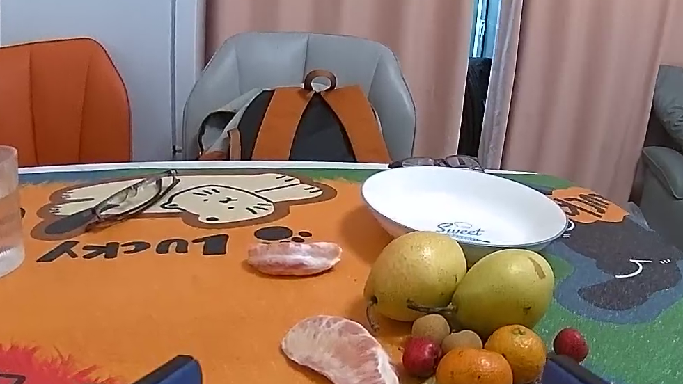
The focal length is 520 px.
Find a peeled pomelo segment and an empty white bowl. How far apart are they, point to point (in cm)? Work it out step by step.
Peeled pomelo segment: pixel (347, 366), depth: about 29.5 cm
Empty white bowl: pixel (465, 213), depth: about 54.7 cm
Offset across the image: about 15.1 cm
Depth offset = 54.7 - 29.5 = 25.2 cm
Straight-line distance = sqrt(offset across the image^2 + depth offset^2) = sqrt(15.1^2 + 25.2^2) = 29.4 cm
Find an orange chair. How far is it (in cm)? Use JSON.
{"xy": [32, 104], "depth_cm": 95.3}
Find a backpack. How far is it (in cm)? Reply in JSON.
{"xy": [310, 124], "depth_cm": 93.3}
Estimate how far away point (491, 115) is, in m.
1.847
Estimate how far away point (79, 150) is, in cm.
101.2
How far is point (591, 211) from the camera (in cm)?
62.7
